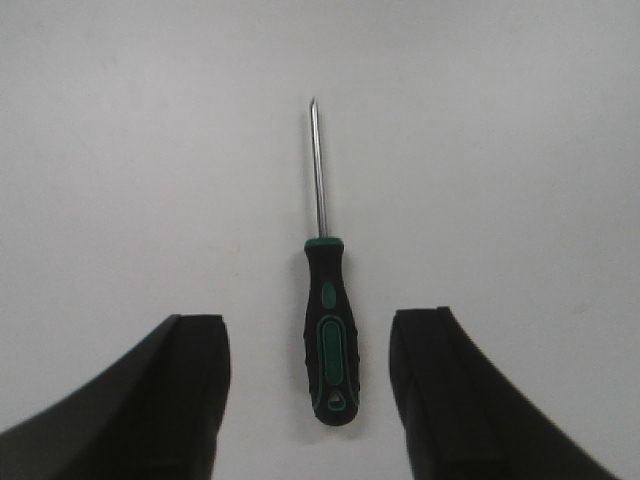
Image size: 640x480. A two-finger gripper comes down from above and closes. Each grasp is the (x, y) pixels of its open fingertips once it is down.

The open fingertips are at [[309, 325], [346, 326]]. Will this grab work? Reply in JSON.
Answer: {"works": false, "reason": "too_narrow"}

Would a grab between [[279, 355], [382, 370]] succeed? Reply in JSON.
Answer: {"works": true}

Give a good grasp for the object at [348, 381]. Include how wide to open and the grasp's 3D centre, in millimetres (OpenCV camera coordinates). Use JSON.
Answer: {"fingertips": [[285, 328], [370, 324]], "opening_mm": 55, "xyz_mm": [12, 69, 316]}

